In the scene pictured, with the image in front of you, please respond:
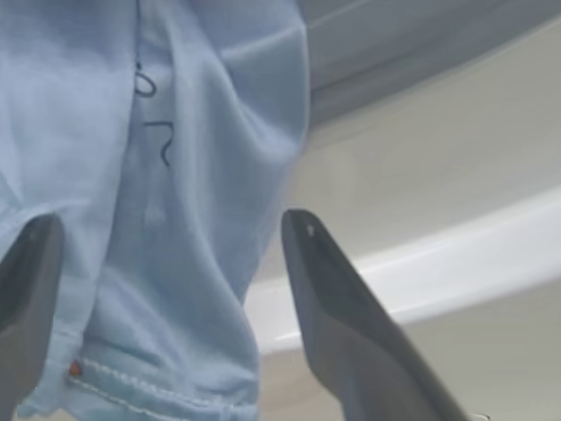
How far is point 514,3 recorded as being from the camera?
0.346 ft

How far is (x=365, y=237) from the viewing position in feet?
0.56

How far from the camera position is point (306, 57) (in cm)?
11.3

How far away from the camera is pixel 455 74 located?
0.12 metres

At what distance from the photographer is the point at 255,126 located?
121 mm

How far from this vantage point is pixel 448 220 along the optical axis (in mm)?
170

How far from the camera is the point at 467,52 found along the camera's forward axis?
112 mm

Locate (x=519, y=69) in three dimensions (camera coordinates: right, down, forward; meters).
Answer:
(0.046, -0.028, 0.118)

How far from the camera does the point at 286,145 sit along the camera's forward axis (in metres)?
0.12

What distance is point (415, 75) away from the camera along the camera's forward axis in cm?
11.6
